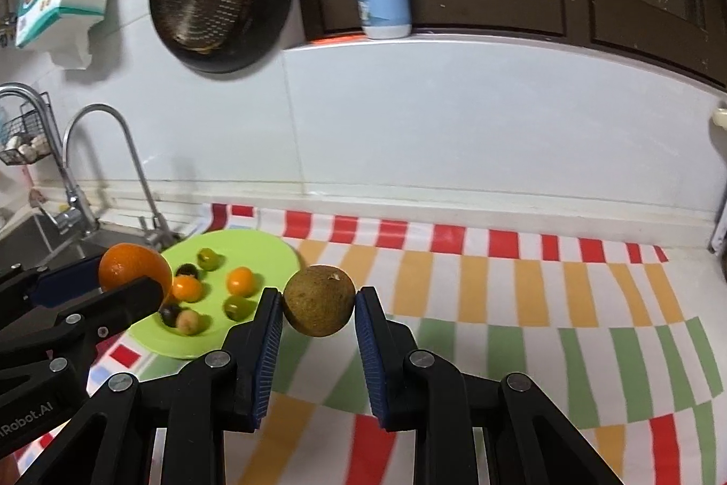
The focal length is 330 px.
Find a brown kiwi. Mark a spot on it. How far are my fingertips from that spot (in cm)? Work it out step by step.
Where the fingertips would meet: pixel (321, 299), depth ≈ 12.9 cm
Brown kiwi: pixel (320, 293), depth ≈ 11.2 cm
Forward = object depth − fingertip depth = 11.2 − 12.9 = -1.7 cm
Right of the fingertips ≈ 0.0 cm
Down from the fingertips ≈ -0.7 cm
Distance = √(forward² + right² + down²) = √((-1.7)² + 0.0² + (-0.7)²) = 1.8 cm
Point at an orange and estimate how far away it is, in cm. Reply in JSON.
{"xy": [125, 261], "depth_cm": 14.3}
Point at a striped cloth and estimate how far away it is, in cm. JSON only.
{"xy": [591, 317], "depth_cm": 24.7}
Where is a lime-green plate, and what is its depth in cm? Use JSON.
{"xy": [261, 252], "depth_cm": 41.8}
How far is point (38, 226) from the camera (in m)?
0.684
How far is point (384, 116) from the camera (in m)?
0.383
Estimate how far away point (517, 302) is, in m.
0.294
